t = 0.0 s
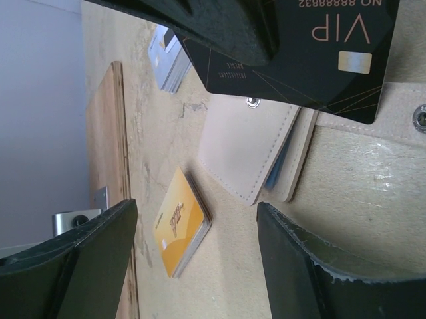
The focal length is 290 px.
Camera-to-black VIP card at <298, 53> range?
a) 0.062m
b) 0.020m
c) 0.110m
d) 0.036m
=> c)
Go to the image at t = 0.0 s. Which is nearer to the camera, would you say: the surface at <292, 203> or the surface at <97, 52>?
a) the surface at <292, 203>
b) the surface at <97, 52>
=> a)
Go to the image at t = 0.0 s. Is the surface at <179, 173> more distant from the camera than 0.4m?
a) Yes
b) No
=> b)
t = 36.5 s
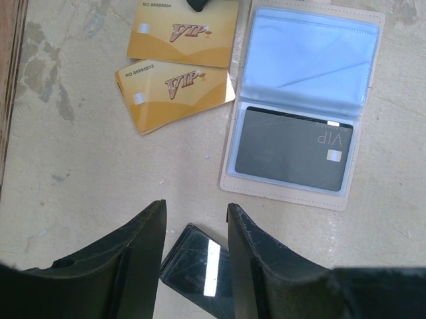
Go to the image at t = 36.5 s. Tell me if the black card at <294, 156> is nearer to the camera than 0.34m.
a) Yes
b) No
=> a)
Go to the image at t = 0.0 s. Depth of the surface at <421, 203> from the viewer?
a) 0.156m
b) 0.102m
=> b)
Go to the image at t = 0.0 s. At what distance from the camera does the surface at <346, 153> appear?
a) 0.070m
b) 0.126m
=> b)
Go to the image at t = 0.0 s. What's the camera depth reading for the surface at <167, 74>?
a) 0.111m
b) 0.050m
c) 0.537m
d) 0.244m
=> d)
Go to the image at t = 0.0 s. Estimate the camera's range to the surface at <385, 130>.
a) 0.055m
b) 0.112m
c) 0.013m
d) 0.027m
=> b)
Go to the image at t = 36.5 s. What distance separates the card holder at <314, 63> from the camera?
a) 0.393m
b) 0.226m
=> b)
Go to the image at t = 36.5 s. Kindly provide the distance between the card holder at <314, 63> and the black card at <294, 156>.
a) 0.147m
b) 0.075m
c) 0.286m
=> b)
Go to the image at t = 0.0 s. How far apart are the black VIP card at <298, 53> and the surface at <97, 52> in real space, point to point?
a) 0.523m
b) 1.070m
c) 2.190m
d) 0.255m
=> a)
